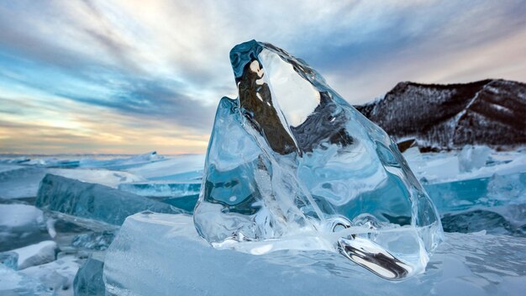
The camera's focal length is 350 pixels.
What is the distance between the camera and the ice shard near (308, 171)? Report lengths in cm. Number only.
57.0
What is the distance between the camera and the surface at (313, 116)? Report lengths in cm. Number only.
56.9
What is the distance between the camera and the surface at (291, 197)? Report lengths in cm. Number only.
59.2
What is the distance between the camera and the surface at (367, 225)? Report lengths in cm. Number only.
53.6
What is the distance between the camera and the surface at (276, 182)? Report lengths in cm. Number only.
60.7
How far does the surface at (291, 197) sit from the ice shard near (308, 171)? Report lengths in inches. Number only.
2.2
